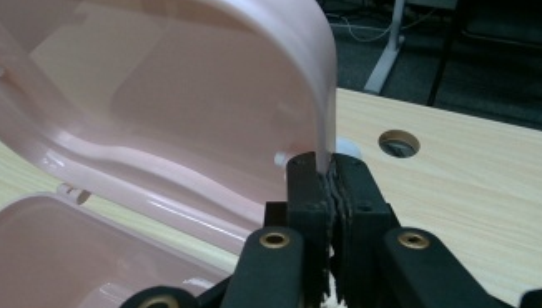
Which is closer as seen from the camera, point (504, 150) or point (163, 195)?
point (163, 195)

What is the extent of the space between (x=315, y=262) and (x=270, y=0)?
58mm

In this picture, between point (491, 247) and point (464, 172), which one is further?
point (464, 172)

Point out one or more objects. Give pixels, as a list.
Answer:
- lid [147, 85]

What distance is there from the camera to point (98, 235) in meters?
0.258

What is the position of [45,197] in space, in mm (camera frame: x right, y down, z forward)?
(-149, 29, 248)

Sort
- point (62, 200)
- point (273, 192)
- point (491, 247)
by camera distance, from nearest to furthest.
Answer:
point (273, 192)
point (62, 200)
point (491, 247)

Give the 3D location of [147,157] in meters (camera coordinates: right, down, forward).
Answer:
(-0.072, 0.002, 0.214)

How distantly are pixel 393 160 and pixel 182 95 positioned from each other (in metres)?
0.306

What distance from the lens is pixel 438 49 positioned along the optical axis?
67.98 inches

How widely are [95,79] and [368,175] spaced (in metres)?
0.158

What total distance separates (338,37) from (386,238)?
192.4 centimetres

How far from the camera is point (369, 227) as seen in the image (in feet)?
0.245

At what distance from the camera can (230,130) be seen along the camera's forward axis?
17.2 centimetres

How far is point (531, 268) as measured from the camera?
30.9 centimetres

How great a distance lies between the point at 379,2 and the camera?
6.467 feet

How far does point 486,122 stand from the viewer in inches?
17.60

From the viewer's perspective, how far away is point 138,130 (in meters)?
0.206
